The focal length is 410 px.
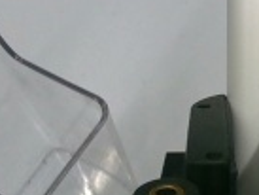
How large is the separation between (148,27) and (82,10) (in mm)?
47

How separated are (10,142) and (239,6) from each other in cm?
17.9

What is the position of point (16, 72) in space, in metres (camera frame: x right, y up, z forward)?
(-0.042, 0.009, 0.173)

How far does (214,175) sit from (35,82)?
0.360 ft

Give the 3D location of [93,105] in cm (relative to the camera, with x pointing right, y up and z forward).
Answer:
(-1.2, -0.3, 15.1)

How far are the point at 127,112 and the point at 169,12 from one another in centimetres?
7.8

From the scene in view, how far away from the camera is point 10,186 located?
9.19 inches

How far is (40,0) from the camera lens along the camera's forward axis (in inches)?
11.93

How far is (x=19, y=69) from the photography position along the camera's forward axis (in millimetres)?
167

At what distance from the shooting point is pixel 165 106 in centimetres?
24.3

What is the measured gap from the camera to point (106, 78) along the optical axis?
0.261 m

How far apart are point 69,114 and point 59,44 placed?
109 mm

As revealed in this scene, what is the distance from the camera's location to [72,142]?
8.74 inches

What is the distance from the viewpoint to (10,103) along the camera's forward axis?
0.195 m

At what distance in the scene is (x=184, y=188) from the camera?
70 millimetres

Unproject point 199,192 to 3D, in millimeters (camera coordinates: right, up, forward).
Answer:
(13, -17, 74)

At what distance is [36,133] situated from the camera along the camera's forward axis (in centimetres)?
23.9

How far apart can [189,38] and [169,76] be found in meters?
0.031
